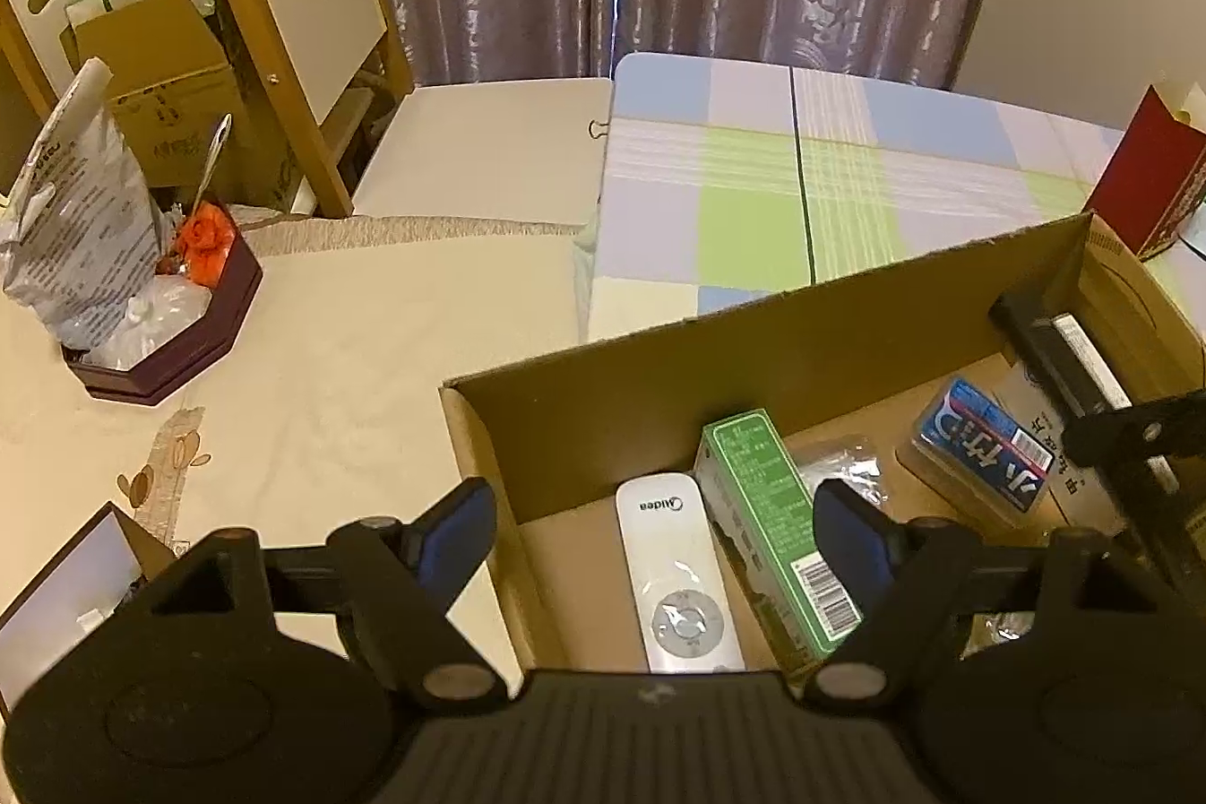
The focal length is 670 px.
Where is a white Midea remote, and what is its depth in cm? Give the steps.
Location: (679, 582)
Edge pixels: (632, 587), (719, 568)
Apparent size = √((719 − 632)² + (587 − 568)²) = 89 px
Actual size ≈ 4.1 cm
Depth = focal length × actual size ÷ apparent size = 670 × 4.1 ÷ 89 = 30.9 cm
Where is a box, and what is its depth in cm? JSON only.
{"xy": [760, 340], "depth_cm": 26.4}
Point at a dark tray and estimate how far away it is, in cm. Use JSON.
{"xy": [177, 331], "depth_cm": 62.6}
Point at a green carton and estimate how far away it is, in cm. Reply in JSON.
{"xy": [773, 528], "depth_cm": 26.5}
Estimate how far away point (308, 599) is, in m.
0.083
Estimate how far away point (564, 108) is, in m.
1.086
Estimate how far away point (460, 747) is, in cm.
5.0
